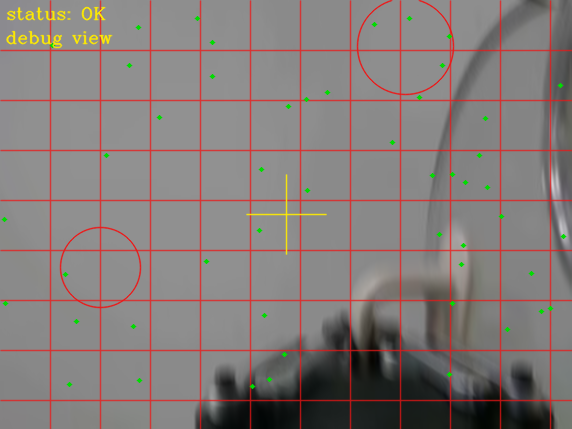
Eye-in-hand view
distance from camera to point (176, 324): 62cm.
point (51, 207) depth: 63cm.
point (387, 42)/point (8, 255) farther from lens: Point (8, 255).
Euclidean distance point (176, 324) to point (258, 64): 35cm.
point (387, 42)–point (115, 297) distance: 48cm.
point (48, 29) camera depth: 60cm.
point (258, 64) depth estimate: 56cm.
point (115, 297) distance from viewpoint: 63cm.
